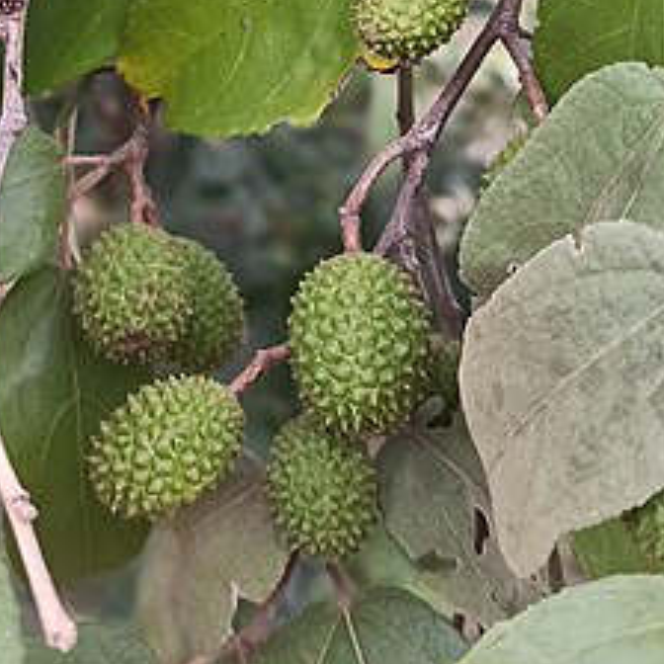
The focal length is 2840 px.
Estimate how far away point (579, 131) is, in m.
0.32
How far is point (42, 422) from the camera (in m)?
0.39
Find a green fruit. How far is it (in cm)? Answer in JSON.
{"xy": [360, 345], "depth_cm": 33.4}
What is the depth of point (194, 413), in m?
0.34
